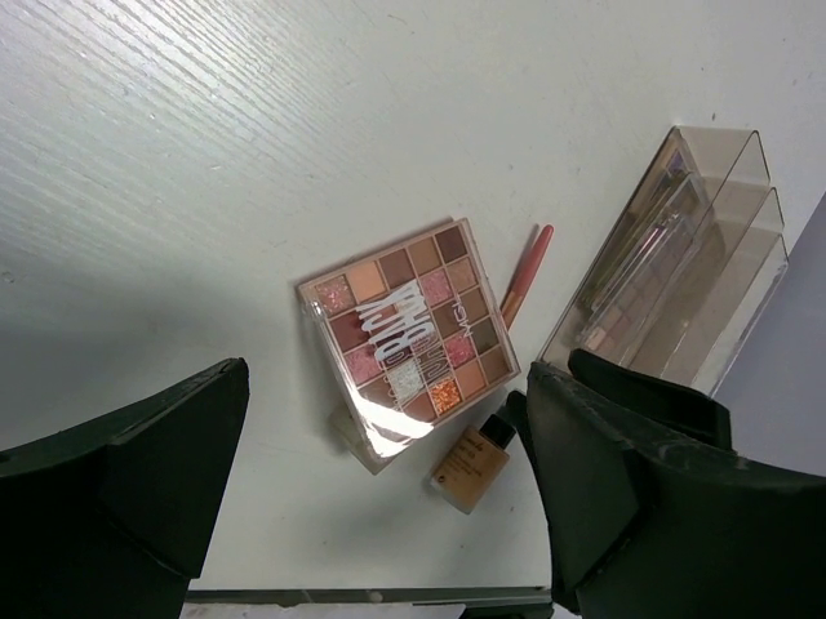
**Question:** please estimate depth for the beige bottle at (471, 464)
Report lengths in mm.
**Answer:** 359 millimeters

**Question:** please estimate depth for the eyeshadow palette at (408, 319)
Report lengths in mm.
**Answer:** 275 millimeters

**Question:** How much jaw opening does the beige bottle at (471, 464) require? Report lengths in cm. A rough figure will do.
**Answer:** 4 centimeters

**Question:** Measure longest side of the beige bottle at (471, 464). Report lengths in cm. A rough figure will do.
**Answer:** 7 centimeters

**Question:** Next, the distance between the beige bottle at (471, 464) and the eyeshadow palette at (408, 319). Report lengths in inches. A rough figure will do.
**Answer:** 6 inches

